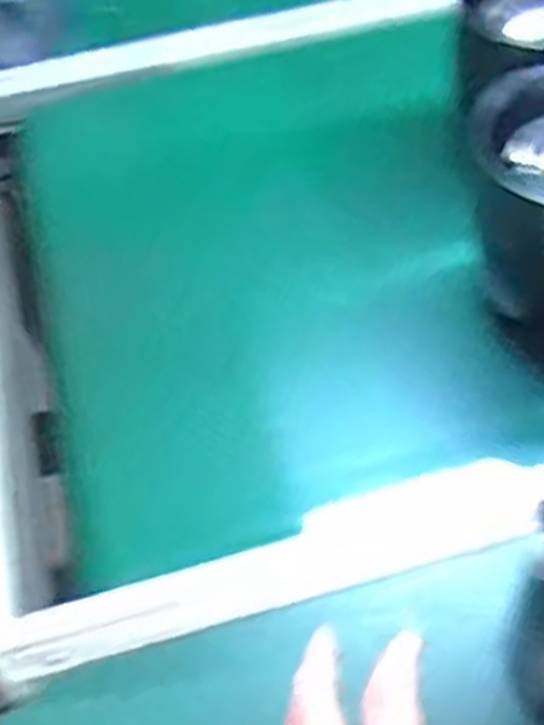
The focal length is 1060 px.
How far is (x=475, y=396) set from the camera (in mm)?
771

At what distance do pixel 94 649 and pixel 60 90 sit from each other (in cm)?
52.1

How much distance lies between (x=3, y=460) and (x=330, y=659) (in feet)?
1.407

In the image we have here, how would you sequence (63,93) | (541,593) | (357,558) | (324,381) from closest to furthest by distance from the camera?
(541,593)
(357,558)
(324,381)
(63,93)

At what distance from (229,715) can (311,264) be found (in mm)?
367

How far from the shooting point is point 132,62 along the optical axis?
102.2 centimetres

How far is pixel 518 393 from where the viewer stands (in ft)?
2.514

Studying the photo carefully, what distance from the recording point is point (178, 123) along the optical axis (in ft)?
3.272

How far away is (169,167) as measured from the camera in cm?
99.7

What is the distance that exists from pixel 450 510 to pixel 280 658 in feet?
0.499

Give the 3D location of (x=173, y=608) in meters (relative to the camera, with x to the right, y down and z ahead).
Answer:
(-0.061, 0.153, 0.695)

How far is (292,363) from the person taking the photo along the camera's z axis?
2.652 feet

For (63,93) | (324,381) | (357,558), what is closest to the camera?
(357,558)

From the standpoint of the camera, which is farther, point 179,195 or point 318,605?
point 179,195

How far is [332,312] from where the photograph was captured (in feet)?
2.654

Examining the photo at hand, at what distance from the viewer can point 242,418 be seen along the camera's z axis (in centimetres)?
81.0

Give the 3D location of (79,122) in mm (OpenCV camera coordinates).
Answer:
(-177, -222, 977)

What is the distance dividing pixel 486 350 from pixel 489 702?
0.247 meters

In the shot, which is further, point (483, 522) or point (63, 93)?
point (63, 93)

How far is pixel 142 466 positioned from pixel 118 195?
0.285 m

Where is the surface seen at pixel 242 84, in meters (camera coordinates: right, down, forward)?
(-0.028, -0.265, 0.995)

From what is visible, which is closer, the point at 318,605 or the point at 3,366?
the point at 318,605

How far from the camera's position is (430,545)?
0.717 meters
